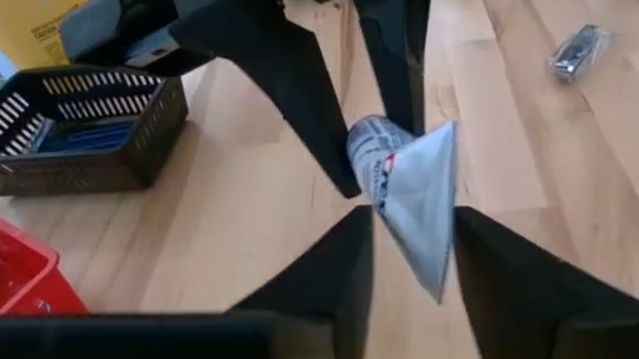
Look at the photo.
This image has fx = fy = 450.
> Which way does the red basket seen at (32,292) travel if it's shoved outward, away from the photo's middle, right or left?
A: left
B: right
A
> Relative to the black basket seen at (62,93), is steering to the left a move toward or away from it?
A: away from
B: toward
B
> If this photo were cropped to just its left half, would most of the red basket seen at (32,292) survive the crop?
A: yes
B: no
A
